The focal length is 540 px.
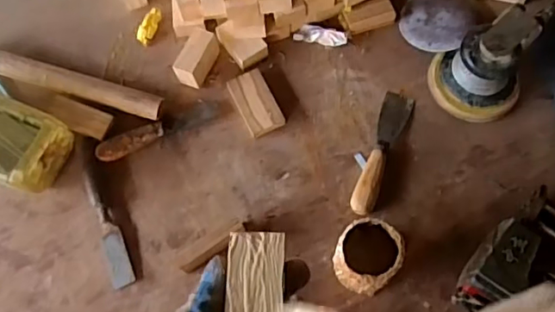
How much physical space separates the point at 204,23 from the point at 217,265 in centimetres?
38.2

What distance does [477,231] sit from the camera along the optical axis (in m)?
0.622

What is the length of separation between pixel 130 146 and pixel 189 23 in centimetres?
17.7

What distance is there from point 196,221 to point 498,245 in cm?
34.2

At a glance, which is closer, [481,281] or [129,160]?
[481,281]

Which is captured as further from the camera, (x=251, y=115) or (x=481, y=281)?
(x=251, y=115)

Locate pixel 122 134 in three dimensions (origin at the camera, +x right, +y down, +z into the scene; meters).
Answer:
(-0.186, -0.027, 0.661)

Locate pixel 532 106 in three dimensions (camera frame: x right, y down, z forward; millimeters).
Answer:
(324, -63, 665)

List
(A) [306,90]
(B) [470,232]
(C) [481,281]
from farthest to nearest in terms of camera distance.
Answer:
(A) [306,90] > (B) [470,232] > (C) [481,281]

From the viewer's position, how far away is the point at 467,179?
642mm

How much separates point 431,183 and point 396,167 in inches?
1.78

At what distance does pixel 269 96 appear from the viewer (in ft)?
2.229

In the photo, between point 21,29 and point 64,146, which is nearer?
point 64,146

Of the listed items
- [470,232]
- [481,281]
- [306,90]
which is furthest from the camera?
[306,90]

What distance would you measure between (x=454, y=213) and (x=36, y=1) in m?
0.618

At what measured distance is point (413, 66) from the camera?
0.699 metres

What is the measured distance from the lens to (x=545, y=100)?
2.176 ft

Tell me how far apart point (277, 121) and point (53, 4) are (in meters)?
0.356

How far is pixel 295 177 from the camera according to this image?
26.02 inches

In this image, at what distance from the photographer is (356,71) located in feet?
2.296

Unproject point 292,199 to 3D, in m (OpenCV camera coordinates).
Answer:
(0.019, 0.052, 0.651)

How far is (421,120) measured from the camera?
67.1 centimetres

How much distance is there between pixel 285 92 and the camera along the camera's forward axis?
68.8 cm
